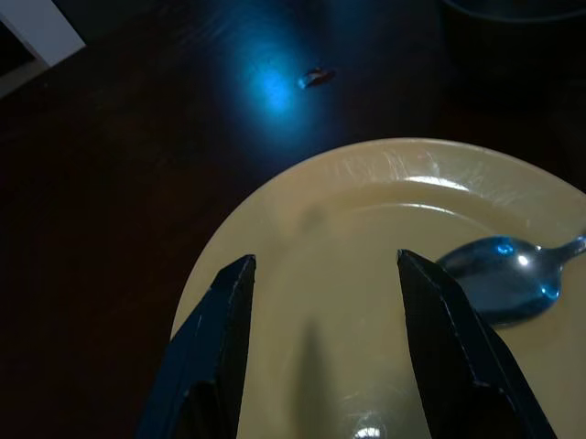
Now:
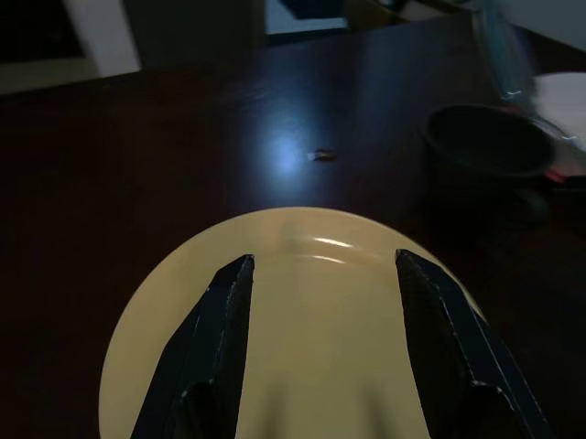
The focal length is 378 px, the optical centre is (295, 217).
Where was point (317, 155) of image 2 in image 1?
[308, 79]
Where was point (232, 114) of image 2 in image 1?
[194, 66]
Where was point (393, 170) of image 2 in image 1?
[405, 65]
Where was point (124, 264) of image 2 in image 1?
[133, 290]
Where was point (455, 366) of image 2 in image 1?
on the gripper
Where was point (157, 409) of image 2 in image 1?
on the gripper
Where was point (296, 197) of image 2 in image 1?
[300, 140]
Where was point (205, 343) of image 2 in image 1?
on the gripper
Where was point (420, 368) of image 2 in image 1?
on the gripper
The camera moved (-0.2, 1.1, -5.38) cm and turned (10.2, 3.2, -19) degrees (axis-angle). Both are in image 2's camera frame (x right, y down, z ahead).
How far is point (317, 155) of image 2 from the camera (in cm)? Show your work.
Same point in image 1: (308, 79)
Lens distortion: small
Corrected for the turn = (308, 79) rotated by (-10.2, -3.2, 19) degrees = (318, 158)
Disparity in y = 158 - 155 = 3 px, too small to triangulate
Depth by eye: about 35.4 cm
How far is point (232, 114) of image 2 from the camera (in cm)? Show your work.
Same point in image 1: (194, 66)
Lens distortion: small
Corrected for the turn = (194, 66) rotated by (-10.2, -3.2, 19) degrees = (220, 111)
Disparity in x = 220 - 232 = -12 px
Pixels from centre = 220 - 295 = -75 px
Depth = (focal length * move right - pixels from centre * move ahead) / disparity = (378 * (-0.2) - (-75) * (-5.38)) / (-12) = (-75.6 - 403.5) / (-12) = -479.1 / (-12) = 39.9 cm
